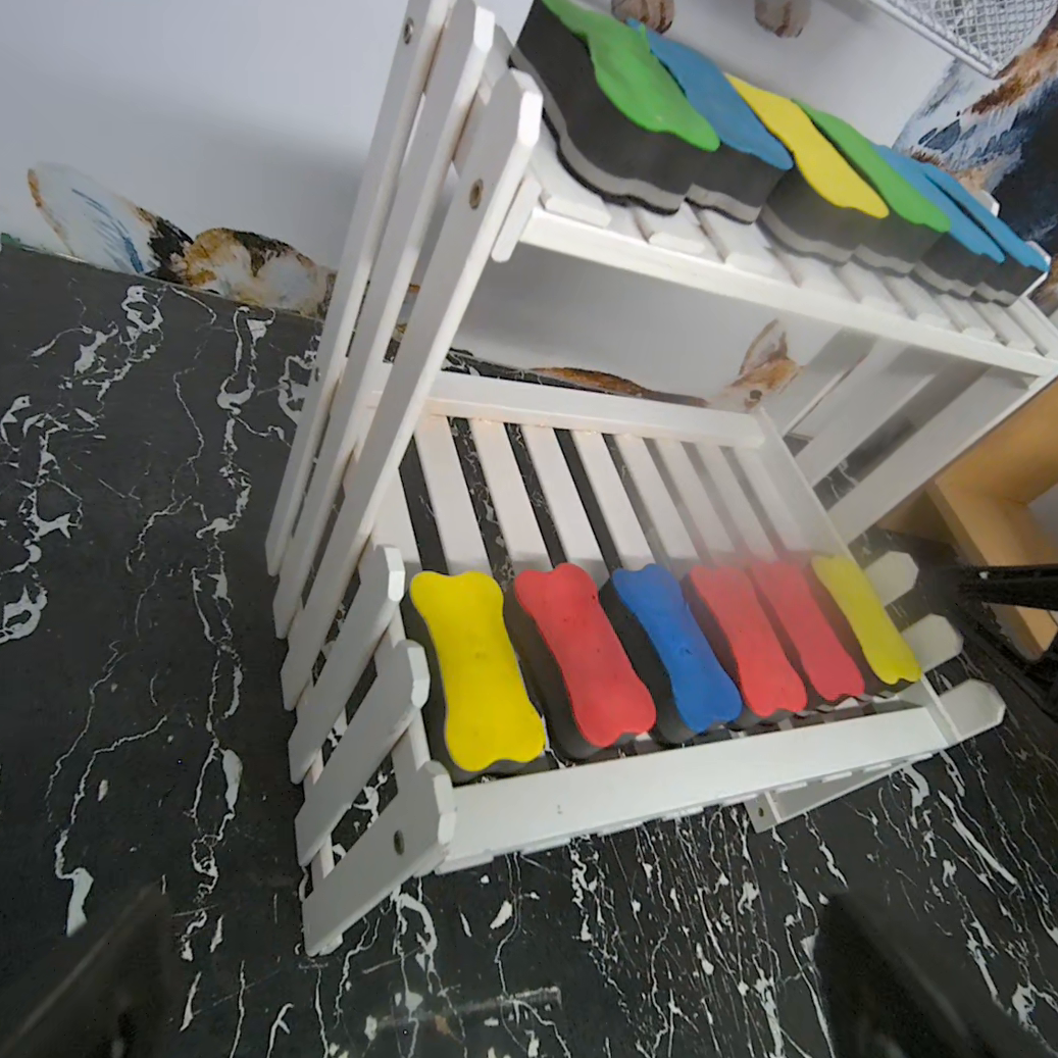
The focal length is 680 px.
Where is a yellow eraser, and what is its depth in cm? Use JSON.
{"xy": [497, 734], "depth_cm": 23.3}
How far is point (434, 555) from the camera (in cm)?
32.3
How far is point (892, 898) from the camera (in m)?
0.45
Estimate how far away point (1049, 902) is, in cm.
50.9
